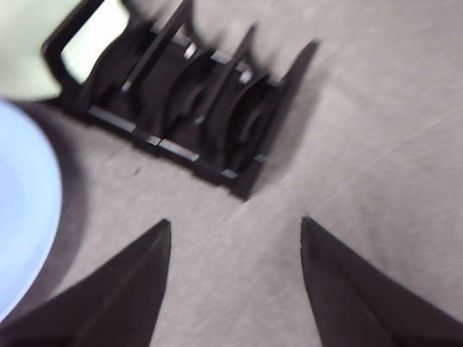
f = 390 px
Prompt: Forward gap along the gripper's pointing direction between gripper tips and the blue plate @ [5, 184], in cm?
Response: 16.2cm

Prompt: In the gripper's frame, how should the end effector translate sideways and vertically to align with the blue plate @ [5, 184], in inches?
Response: Left 6.9in; down 2.7in

